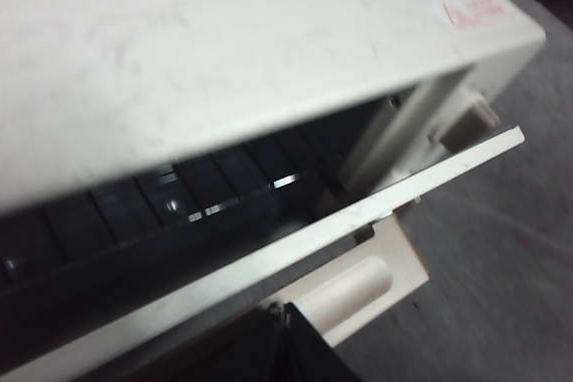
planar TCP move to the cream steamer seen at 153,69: 35 millimeters left, 63 millimeters up.
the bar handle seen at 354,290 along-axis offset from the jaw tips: 58 millimeters.
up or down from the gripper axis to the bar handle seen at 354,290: Down.
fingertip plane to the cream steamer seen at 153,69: 21 millimeters.
